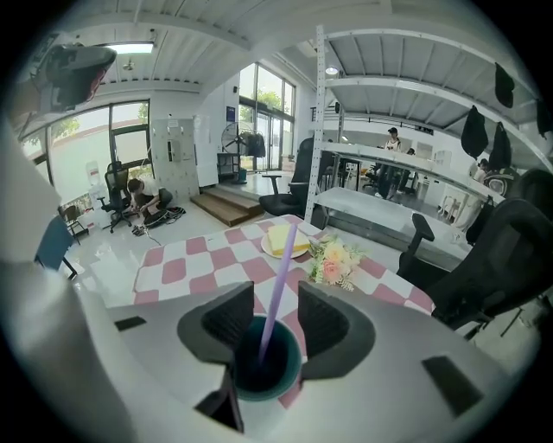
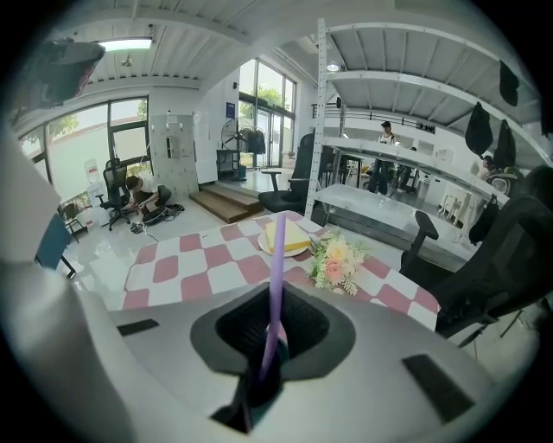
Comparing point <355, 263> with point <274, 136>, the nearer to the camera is point <355, 263>.
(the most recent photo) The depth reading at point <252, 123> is 369 cm.
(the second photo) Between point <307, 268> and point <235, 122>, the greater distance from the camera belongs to point <235, 122>.
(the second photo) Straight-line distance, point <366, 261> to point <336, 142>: 67 cm.
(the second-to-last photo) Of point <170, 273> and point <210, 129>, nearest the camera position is point <170, 273>.
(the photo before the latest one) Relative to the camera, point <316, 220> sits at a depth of 149 cm.
